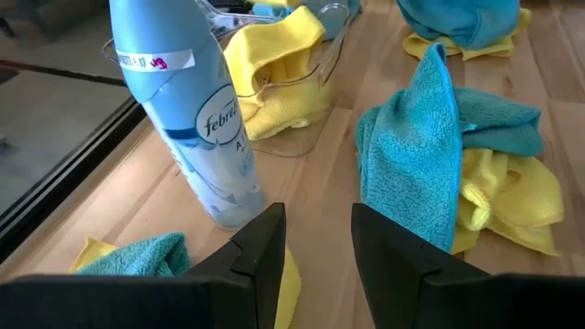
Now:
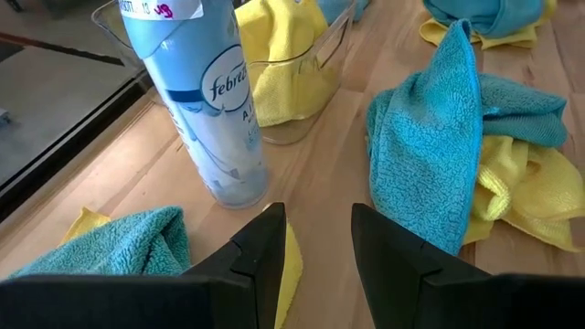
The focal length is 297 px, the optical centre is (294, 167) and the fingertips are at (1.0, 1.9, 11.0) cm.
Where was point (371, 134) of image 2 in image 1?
[360, 151]
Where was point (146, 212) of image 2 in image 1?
[150, 240]
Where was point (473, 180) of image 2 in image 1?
[457, 193]
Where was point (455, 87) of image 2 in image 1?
[434, 106]
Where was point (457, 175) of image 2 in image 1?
[441, 190]
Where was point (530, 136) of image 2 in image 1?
[508, 147]
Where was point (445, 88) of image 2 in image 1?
[425, 107]
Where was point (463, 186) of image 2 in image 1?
[448, 200]
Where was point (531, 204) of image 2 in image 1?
[513, 212]
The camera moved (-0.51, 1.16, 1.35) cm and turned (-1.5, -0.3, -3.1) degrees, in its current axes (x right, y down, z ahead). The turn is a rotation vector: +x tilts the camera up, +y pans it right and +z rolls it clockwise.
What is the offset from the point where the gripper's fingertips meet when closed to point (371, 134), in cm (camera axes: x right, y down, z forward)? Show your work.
Match in image 1: (360, 151)
Lens distortion: small
Corrected for the turn = (360, 151) rotated by (1.5, 0.3, 3.1) degrees = (363, 147)
Shift in y = 147 - 134 = 13 px
Pixels from centre = 147 - 167 = -20 px
Depth = (focal length * move down - pixels from centre * move ahead) / shift = (297 * 1.16 - (-20) * 1.35) / 13 = (344.52 - (-27)) / 13 = 371.52 / 13 = 28.6 cm
Right of the camera = (x - centre x) * depth / focal length = (371 - 294) * 28.6 / 297 = 7.4 cm
Down from the camera = (y - centre y) * depth / focal length = (134 - 167) * 28.6 / 297 = -3.2 cm
From the fingertips = (right, down, depth) - fingertips = (7.4, -3.2, 28.6) - (1.0, 1.9, 11.0) = (6.4, -5.1, 17.6) cm
Between the fingers? no
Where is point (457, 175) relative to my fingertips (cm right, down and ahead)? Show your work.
Match in image 1: (441, 190)
Lens distortion: small
Corrected for the turn = (441, 190) rotated by (1.5, 0.3, 3.1) degrees = (441, 190)
Shift in x = 441 - 457 = -16 px
Pixels from centre = 441 - 294 = 147 px
Depth = (focal length * move right - pixels from centre * move ahead) / shift = (297 * (-0.51) - 147 * 1.35) / (-16) = (-151.47 - 198.45) / (-16) = -349.92 / (-16) = 21.9 cm
Right of the camera = (x - centre x) * depth / focal length = (457 - 294) * 21.9 / 297 = 12.0 cm
Down from the camera = (y - centre y) * depth / focal length = (175 - 167) * 21.9 / 297 = 0.6 cm
From the fingertips = (right, down, depth) - fingertips = (12.0, 0.6, 21.9) - (1.0, 1.9, 11.0) = (11.0, -1.3, 10.9) cm
Between the fingers? no
